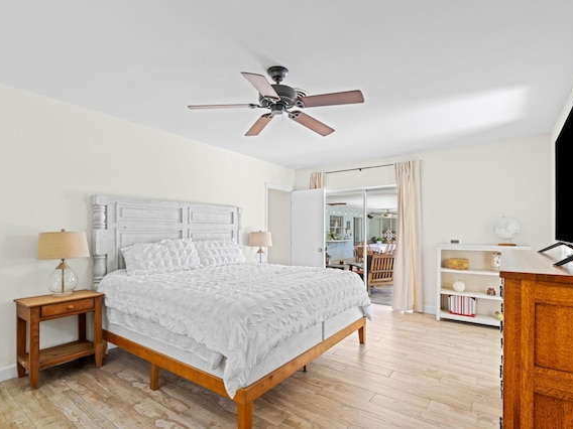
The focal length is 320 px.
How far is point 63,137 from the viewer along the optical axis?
330 centimetres

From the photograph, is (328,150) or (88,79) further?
(328,150)

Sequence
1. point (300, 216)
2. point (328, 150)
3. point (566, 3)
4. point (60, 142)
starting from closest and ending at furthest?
point (566, 3), point (60, 142), point (328, 150), point (300, 216)

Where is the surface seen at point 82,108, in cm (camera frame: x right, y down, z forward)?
(-213, -111, 342)

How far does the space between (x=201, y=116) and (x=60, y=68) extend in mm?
1302

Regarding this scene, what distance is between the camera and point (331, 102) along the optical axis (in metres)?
2.38

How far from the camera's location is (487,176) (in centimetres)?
456

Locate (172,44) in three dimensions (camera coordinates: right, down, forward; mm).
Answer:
(-774, -1154, 2200)

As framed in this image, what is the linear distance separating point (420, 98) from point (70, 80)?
10.2ft

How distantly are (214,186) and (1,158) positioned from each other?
2.42m

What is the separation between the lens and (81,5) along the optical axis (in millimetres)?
1835

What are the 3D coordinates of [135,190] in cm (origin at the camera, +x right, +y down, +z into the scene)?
(-179, -28, 388)

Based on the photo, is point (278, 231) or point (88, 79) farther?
point (278, 231)

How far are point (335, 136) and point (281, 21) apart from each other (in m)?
2.44

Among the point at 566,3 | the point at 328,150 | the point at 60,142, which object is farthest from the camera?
the point at 328,150

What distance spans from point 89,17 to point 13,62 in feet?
3.58

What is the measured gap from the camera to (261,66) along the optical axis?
2.45m

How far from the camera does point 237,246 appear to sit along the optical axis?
15.3 feet

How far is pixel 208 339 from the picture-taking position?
2.18 metres

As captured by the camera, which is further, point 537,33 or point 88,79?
point 88,79

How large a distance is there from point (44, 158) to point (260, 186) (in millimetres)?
3167

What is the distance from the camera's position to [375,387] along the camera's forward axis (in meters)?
2.67

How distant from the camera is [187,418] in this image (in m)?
2.28
